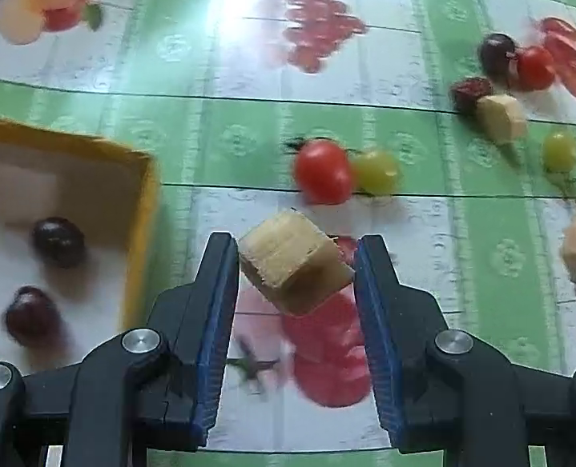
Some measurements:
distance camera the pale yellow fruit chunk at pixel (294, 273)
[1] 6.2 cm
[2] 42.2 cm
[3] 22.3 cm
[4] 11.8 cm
[4] 11.8 cm

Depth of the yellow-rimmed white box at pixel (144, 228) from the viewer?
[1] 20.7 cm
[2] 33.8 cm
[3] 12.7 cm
[1] 20.7 cm

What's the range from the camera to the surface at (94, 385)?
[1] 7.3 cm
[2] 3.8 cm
[1] 7.3 cm

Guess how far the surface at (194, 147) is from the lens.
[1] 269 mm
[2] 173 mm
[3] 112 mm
[1] 269 mm

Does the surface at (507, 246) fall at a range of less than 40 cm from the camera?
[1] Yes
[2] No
[1] Yes

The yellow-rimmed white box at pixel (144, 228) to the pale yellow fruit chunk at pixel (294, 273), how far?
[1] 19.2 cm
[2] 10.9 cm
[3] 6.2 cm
[2] 10.9 cm

